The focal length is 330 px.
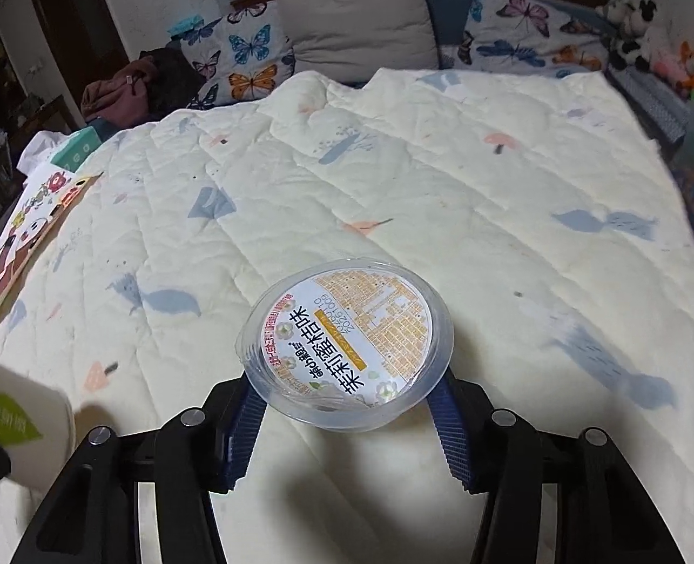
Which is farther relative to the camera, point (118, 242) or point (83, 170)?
point (83, 170)

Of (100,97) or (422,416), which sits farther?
(100,97)

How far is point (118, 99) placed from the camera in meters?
1.102

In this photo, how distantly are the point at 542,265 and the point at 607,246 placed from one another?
0.179ft

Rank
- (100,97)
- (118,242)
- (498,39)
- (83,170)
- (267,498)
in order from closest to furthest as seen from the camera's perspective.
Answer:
(267,498)
(118,242)
(83,170)
(498,39)
(100,97)

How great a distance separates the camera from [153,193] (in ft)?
0.922

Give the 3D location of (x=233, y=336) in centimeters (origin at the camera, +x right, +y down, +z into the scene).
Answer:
(-6.1, 3.0, 17.1)

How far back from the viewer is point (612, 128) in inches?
8.37

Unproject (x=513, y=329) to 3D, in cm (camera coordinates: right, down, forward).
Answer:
(8.1, 2.4, 14.7)

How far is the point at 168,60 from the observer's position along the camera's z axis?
1182 millimetres

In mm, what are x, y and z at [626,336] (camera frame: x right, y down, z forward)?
(147, 31, 127)

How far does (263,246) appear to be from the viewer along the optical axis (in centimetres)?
20.8

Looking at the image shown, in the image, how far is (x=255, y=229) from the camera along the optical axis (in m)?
0.219

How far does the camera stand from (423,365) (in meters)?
0.092

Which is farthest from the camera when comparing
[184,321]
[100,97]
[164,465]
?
[100,97]

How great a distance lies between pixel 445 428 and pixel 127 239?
0.286 meters

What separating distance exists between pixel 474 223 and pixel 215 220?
182 millimetres

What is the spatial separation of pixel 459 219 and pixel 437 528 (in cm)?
16.8

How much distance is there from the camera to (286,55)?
3.792ft

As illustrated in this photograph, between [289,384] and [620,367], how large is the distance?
0.156 m

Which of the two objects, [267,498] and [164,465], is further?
[267,498]

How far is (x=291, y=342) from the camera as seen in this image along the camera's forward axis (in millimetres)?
105

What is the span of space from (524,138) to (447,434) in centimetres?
24.6
